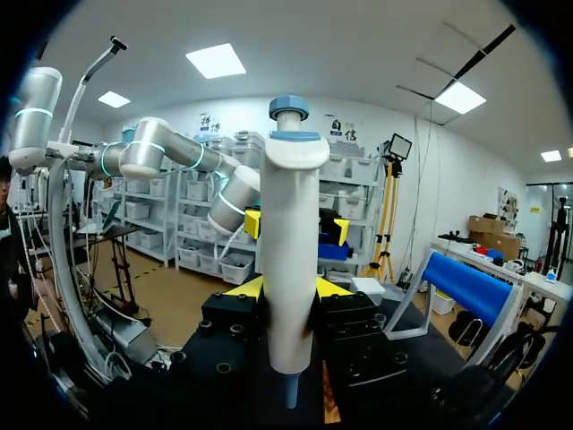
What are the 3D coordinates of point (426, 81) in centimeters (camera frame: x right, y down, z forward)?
(157.4, -147.2, 136.5)

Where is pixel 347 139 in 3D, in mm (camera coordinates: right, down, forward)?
(778, -950, 2353)

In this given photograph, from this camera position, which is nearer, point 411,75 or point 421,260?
point 411,75

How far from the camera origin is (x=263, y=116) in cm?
247.1

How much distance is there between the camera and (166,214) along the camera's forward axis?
209.3 cm

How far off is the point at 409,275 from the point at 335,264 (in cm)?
121.6

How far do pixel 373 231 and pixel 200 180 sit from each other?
2.378 meters

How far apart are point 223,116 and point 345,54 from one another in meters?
1.971

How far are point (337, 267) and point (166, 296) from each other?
2.046 m

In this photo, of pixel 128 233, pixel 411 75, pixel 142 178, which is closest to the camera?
pixel 142 178

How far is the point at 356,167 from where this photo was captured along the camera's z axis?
6.093 feet

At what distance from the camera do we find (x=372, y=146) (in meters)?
2.318

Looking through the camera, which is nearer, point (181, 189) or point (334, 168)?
point (334, 168)

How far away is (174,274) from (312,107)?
292.3cm

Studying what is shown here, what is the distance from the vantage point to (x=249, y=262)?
2073mm

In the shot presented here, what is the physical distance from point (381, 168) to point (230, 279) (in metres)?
2.026

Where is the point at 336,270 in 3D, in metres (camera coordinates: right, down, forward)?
(0.588, 0.774, 2.287)

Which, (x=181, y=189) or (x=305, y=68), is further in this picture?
(x=181, y=189)

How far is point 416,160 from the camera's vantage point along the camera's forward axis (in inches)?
88.28

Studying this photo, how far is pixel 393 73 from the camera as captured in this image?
147.2cm

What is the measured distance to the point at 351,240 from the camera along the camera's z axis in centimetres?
236.3

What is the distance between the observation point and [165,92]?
2151mm

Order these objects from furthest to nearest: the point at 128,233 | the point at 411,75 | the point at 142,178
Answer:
the point at 128,233 > the point at 411,75 > the point at 142,178
